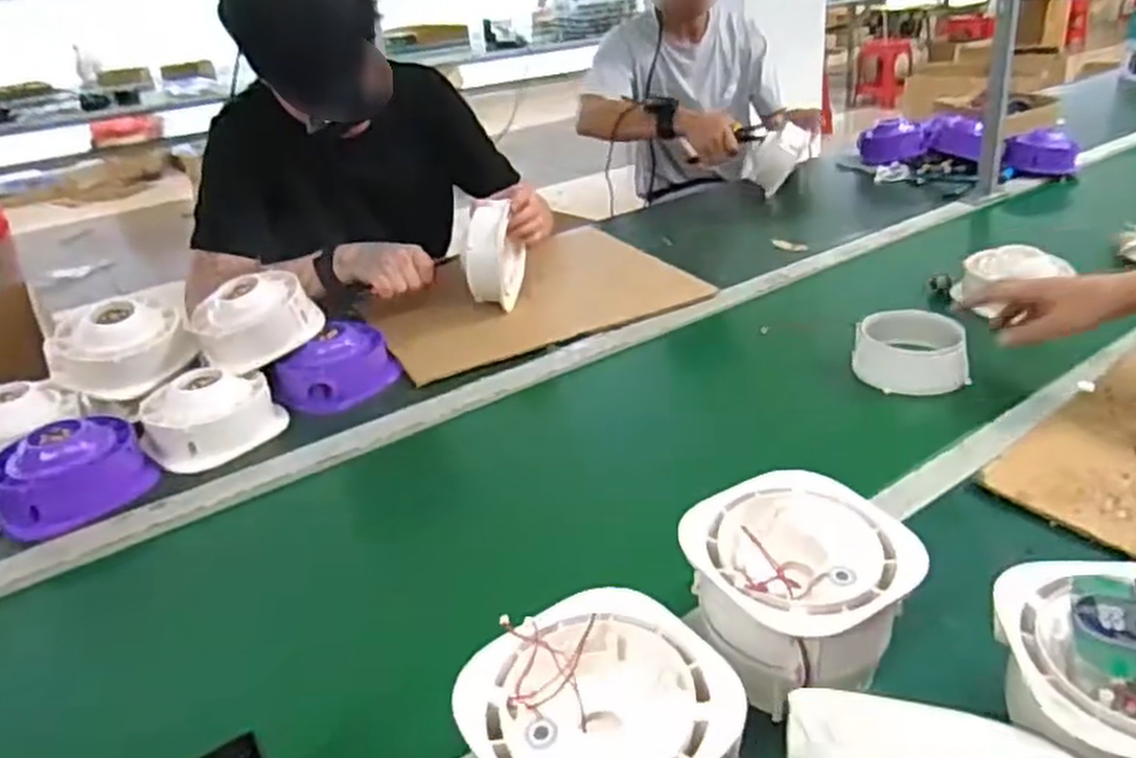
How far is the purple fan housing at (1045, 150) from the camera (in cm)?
167.5
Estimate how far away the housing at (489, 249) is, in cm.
114.7
